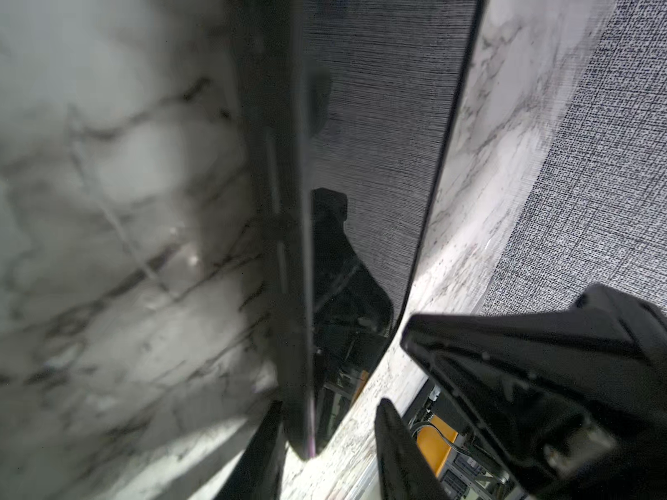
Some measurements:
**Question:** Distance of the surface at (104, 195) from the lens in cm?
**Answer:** 3.6

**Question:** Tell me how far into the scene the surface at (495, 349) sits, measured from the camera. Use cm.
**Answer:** 10.8

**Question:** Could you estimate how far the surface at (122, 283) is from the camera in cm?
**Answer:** 4.2

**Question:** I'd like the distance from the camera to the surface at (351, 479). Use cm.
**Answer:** 24.9

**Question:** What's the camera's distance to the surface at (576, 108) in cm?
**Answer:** 47.0

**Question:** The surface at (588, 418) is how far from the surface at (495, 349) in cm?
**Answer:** 3.2

